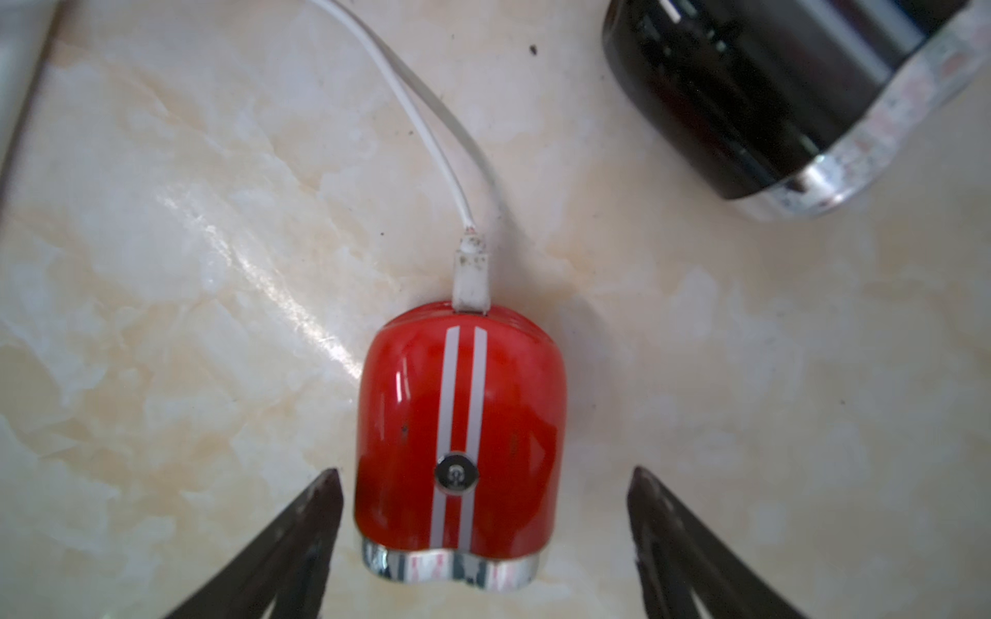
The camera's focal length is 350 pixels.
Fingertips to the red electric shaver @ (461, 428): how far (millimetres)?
29 millimetres

